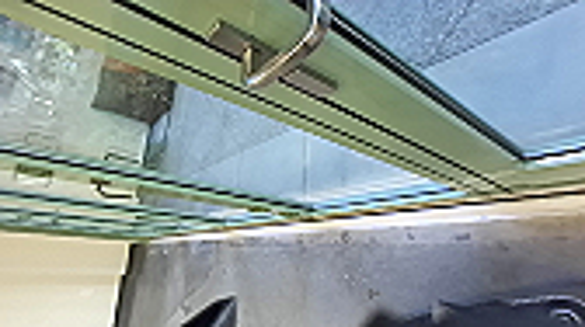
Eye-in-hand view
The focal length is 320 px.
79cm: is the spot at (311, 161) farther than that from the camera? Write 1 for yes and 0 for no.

1

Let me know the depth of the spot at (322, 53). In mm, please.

402mm

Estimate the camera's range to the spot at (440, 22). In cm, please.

107.5cm

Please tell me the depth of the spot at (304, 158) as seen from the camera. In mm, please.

1379mm

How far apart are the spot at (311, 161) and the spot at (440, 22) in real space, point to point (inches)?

27.3in

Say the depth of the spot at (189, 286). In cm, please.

274.3cm

